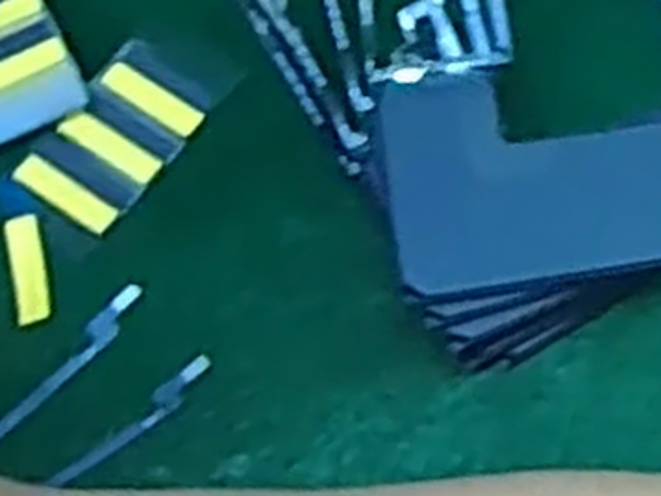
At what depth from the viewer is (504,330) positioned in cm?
32.5

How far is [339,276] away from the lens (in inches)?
13.85

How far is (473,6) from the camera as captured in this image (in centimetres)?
34.8

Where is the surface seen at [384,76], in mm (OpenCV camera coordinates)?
(14, -43, 343)

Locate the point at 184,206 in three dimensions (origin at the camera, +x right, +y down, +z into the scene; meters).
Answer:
(-0.037, -0.011, 0.365)

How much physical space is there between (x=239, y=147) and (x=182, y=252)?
0.106 ft

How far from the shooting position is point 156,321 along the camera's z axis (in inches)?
13.95

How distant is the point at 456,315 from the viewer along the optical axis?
321mm

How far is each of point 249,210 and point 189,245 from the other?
0.017m

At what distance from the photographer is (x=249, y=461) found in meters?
0.337

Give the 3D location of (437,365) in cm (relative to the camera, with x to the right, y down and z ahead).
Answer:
(2.7, 2.9, 34.0)

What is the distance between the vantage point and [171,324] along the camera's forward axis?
1.158ft

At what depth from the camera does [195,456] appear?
34.0 cm

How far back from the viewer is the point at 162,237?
36.2cm

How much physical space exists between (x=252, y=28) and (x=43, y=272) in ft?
0.279
